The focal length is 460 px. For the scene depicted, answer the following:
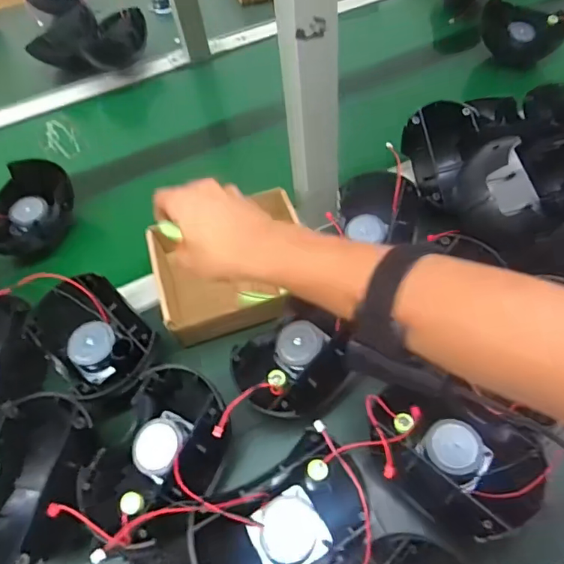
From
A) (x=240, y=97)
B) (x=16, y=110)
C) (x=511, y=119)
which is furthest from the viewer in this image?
(x=240, y=97)

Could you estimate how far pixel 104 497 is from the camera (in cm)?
40.4

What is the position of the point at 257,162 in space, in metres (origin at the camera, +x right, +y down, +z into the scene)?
(-0.051, -0.256, 0.969)

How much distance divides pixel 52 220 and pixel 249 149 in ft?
1.570

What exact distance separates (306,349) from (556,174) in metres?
0.389

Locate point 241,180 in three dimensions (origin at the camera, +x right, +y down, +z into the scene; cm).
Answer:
(-8.8, -22.3, 99.6)

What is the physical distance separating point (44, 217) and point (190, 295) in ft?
0.701

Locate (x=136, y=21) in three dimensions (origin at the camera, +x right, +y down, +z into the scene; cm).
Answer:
(-24.8, -44.7, 77.4)

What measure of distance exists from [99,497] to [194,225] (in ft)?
0.770

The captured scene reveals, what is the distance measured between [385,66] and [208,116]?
1.183 ft

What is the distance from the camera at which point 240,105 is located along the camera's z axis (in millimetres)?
893

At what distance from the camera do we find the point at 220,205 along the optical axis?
0.372 meters

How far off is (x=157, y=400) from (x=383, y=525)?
0.225m

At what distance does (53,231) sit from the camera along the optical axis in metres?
0.585

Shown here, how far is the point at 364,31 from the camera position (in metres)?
1.143

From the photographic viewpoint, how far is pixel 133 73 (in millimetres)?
811

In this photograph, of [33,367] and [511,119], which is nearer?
[33,367]

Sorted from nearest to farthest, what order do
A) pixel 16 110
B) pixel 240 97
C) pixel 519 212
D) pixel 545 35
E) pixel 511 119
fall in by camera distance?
pixel 519 212 < pixel 511 119 < pixel 545 35 < pixel 16 110 < pixel 240 97

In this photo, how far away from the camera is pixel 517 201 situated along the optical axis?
447 millimetres

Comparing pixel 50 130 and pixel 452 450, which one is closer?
pixel 452 450

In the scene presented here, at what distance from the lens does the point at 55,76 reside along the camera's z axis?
0.868 metres

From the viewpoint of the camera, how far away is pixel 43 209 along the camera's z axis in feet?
1.907

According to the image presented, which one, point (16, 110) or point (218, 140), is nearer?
point (16, 110)
